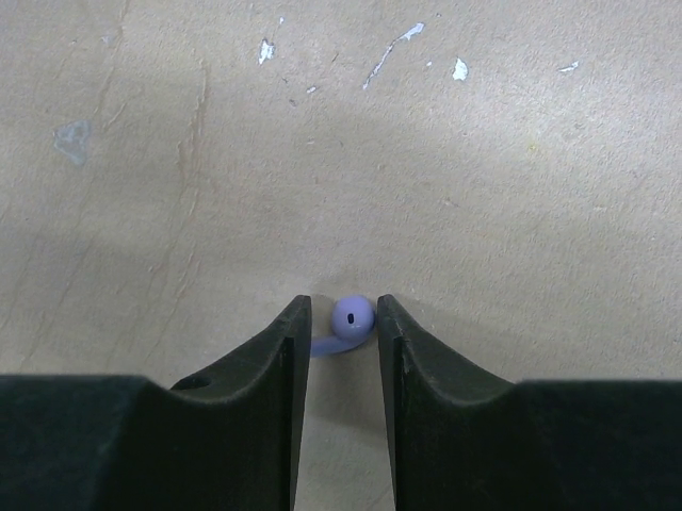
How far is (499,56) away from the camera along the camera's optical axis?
0.474 feet

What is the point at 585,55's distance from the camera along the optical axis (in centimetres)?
14.1

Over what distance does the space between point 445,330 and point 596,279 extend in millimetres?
55

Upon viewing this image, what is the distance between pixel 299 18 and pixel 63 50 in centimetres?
9.7

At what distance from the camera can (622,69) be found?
140mm

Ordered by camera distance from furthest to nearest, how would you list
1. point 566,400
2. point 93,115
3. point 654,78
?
1. point 93,115
2. point 654,78
3. point 566,400

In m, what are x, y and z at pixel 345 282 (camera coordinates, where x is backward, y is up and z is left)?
(-0.155, -0.008, 0.001)

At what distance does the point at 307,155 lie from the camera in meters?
0.155

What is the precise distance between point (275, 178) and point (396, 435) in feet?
0.333

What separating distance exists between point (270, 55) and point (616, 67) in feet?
0.398

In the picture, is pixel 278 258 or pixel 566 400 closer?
pixel 566 400

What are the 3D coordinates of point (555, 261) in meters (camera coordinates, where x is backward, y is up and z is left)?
(-0.145, 0.000, -0.072)

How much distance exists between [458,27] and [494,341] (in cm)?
11.2

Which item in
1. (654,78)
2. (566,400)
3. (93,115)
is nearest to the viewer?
(566,400)

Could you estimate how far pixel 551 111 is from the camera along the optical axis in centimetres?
14.3

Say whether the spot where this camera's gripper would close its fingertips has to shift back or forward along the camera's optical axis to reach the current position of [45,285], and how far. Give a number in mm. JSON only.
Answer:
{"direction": "forward", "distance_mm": 21}

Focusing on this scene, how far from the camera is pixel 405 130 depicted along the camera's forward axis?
0.150 metres

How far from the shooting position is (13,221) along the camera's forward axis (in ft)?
0.562

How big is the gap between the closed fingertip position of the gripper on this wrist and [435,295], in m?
0.033

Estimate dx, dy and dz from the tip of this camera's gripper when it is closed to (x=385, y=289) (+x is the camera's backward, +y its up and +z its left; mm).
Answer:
(-4, 6, -15)

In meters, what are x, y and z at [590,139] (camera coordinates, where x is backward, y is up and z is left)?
(-0.142, 0.042, -0.083)

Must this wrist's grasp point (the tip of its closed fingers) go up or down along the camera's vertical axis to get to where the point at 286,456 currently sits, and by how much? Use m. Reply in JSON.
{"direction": "down", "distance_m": 0.024}

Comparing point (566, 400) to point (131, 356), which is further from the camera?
point (131, 356)

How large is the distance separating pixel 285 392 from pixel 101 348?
121 millimetres

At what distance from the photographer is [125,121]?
16.3cm

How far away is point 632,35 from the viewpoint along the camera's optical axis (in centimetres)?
13.9
